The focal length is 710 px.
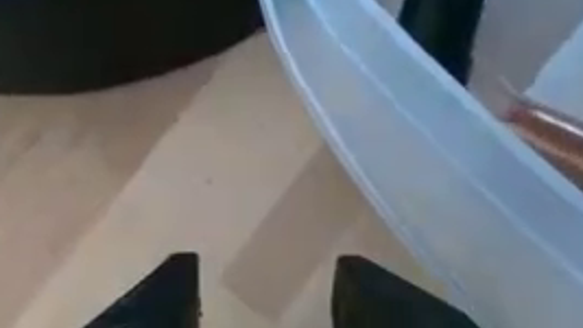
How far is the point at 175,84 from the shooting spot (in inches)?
6.03

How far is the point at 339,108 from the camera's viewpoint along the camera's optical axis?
0.296 feet

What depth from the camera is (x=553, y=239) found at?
80mm

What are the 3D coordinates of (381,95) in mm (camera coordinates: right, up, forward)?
(10, 8, 86)

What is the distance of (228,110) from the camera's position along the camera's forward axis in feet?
0.492

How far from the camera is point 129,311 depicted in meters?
0.083

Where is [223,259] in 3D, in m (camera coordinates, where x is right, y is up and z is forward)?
(-0.014, -0.019, 0.140)

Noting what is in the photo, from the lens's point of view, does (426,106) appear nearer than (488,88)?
Yes

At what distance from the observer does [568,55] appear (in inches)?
5.67

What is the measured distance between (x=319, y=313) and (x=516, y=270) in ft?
0.188

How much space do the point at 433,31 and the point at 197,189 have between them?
57 mm

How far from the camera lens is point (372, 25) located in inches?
3.33

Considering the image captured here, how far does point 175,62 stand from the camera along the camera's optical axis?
0.151 metres

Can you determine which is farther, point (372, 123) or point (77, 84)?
point (77, 84)

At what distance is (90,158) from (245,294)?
0.045 meters

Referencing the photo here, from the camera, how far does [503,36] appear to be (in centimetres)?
14.6

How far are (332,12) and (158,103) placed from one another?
2.88 inches

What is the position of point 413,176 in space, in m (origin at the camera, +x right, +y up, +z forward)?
(0.014, -0.001, 0.087)

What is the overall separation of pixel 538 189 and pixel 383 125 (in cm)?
1.9
